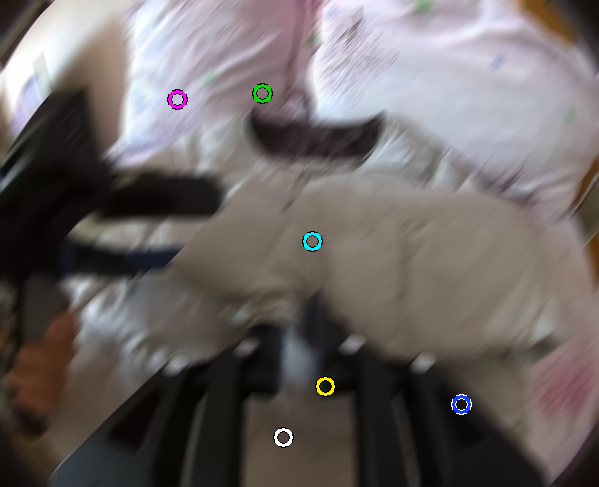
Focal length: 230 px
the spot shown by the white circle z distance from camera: 9.7 centimeters
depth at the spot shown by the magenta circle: 29.8 centimeters
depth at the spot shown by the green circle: 31.3 centimeters
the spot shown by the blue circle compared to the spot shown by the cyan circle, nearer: the spot shown by the blue circle
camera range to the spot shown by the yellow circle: 6.4 centimeters
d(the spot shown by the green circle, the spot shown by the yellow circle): 38.5 centimeters
